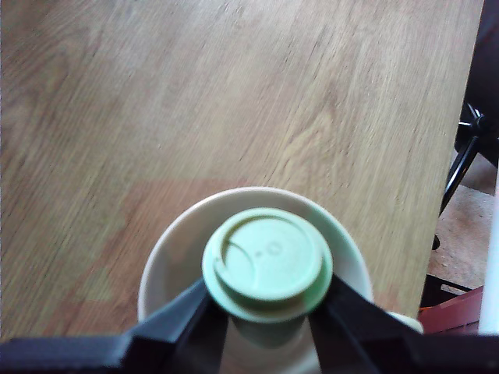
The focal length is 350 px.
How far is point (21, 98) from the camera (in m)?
0.252
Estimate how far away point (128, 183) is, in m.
0.227
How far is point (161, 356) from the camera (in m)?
0.068
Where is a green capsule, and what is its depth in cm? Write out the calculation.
Location: (266, 260)
Edges: (222, 224), (309, 311)
Span in pixels = √((309 − 222)² + (311 − 224)²) = 123 px
Actual span ≈ 3.3 cm
Depth = focal length × actual span / span in pixels = 350 × 3.3 / 123 = 9.4 cm
